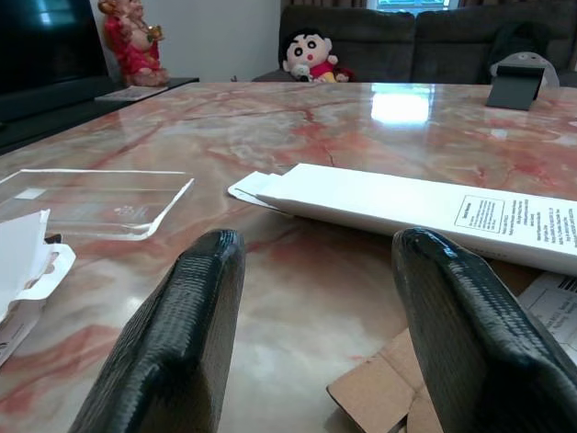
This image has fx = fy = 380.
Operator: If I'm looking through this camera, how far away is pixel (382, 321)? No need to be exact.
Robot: approx. 195 millimetres
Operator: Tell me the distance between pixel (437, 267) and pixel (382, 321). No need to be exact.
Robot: approx. 130 millimetres
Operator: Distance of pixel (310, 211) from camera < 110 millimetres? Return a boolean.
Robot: false
